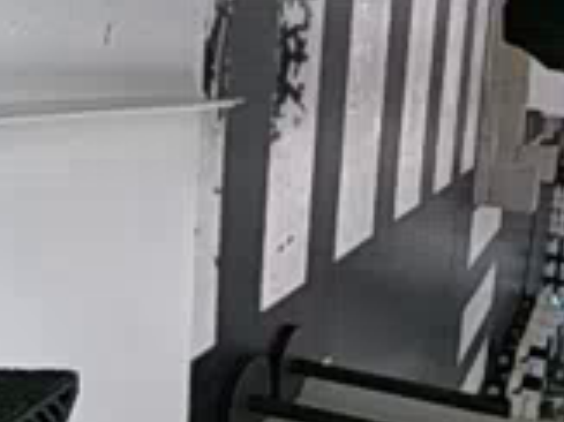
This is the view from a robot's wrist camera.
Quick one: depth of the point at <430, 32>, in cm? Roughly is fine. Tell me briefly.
The point at <430, 32> sits 442 centimeters from the camera.
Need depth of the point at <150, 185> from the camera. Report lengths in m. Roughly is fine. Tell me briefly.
Relative to the camera, the point at <150, 185> sits at a depth of 0.65 meters.
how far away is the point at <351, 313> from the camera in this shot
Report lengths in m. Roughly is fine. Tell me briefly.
Along the camera's viewing axis, the point at <351, 313> is 3.76 meters out.
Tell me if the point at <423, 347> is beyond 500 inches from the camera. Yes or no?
no
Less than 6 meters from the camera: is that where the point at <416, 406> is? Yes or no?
yes
